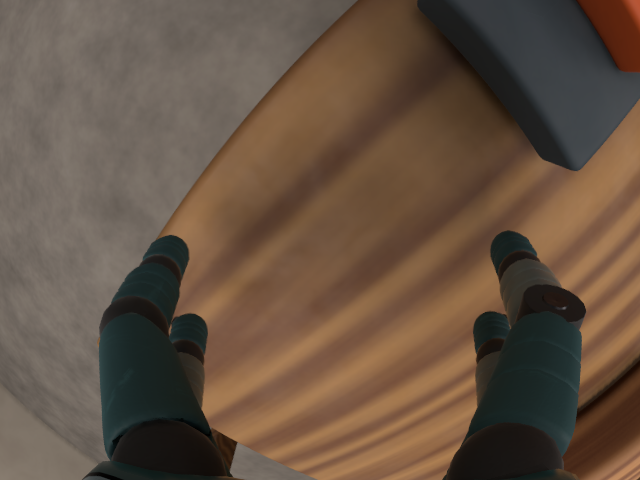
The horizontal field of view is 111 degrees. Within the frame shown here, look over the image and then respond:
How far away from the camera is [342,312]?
181 millimetres

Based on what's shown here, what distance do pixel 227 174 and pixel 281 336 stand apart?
9.9 centimetres

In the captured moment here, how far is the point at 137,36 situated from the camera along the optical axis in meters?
0.833

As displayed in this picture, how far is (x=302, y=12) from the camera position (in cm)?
80.7

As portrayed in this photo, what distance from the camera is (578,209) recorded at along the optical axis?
5.85 inches

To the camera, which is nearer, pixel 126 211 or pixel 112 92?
pixel 112 92

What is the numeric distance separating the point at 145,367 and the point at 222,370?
0.171 m

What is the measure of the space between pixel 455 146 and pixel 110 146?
121.1 cm

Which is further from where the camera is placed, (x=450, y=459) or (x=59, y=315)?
(x=59, y=315)

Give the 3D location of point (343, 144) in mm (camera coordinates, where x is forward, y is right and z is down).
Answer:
(145, 11, -43)

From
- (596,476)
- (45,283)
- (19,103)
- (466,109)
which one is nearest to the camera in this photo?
(466,109)

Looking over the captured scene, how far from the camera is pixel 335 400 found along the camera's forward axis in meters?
0.212

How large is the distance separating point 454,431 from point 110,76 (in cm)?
129.0

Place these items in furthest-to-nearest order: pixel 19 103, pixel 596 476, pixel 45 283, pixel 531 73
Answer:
pixel 45 283 → pixel 19 103 → pixel 596 476 → pixel 531 73

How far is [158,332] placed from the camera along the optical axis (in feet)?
0.215

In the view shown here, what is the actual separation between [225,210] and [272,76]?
0.872m

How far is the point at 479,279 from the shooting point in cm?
16.9

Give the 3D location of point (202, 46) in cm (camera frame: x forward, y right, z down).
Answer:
(85.4, -36.2, -59.7)

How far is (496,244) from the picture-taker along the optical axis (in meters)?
0.110

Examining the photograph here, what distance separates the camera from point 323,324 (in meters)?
0.185

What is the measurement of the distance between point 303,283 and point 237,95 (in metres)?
0.906

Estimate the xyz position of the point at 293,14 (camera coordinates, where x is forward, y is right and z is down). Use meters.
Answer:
(0.810, -0.078, -0.661)

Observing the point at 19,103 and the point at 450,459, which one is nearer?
the point at 450,459
